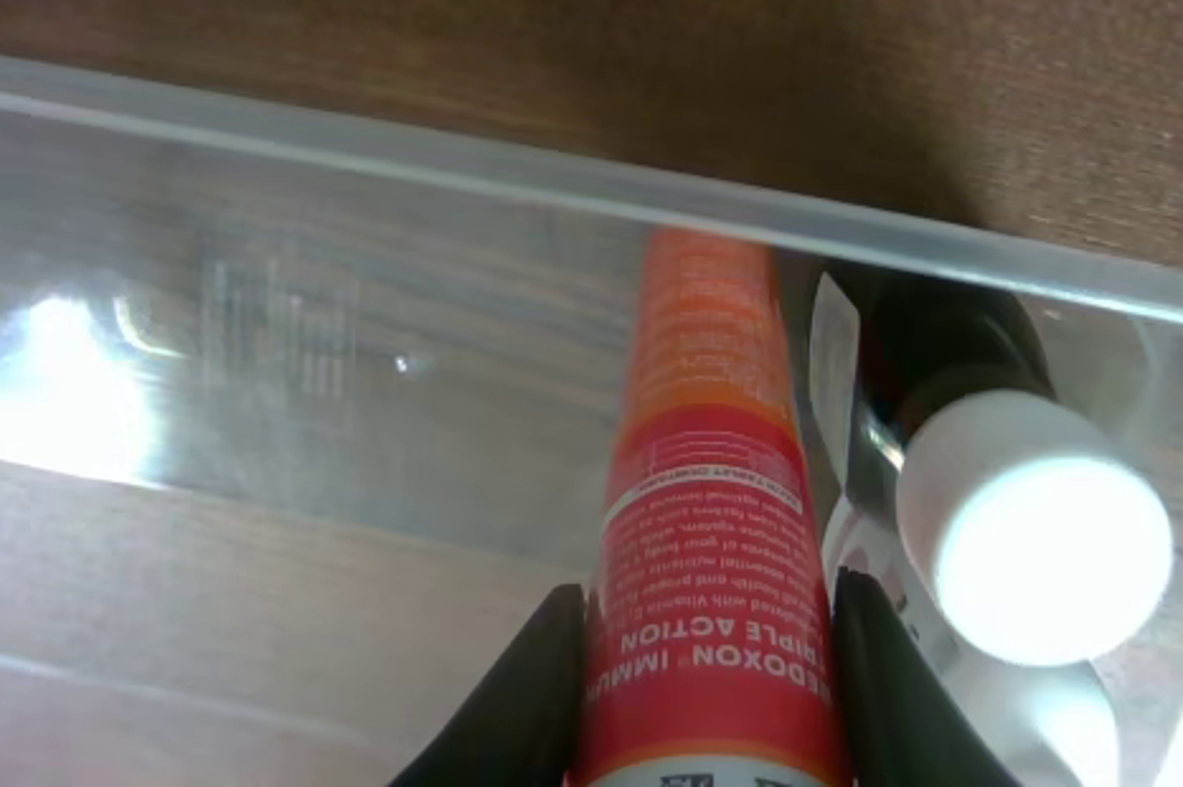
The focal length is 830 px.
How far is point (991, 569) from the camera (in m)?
0.10
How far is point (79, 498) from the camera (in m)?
0.24
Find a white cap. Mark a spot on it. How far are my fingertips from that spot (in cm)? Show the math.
Where the fingertips would meet: at (671, 629), depth ≈ 9.5 cm
White cap: at (1031, 521), depth ≈ 9.7 cm
Ahead = object depth - fingertip depth = 9.7 - 9.5 = 0.2 cm
Right of the fingertips ≈ 4.3 cm
Down from the fingertips ≈ -1.2 cm
Distance = sqrt(ahead^2 + right^2 + down^2) = sqrt(0.2^2 + 4.3^2 + (-1.2)^2) = 4.5 cm
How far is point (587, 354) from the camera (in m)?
0.22
